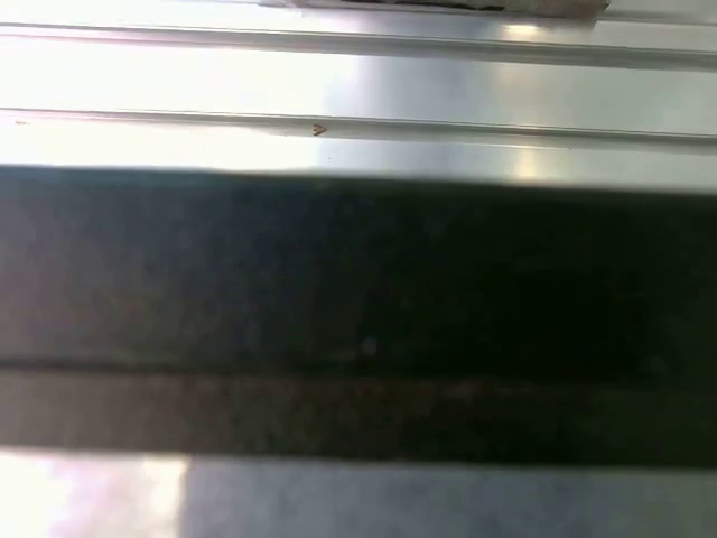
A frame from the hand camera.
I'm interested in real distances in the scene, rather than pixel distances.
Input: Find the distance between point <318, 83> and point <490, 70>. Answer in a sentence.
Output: Point <318, 83> and point <490, 70> are 79 millimeters apart.
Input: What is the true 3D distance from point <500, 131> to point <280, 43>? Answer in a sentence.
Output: Going straight from point <500, 131> to point <280, 43> covers 108 millimeters.
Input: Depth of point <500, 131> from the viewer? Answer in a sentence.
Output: Point <500, 131> sits 200 millimeters from the camera.
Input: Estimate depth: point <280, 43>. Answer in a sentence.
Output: From the viewpoint of this photo, point <280, 43> is 201 millimeters away.
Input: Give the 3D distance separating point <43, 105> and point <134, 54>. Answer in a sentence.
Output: From point <43, 105> to point <134, 54> it is 47 millimeters.
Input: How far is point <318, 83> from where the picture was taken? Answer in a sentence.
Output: From the look of it, point <318, 83> is 201 millimeters from the camera.
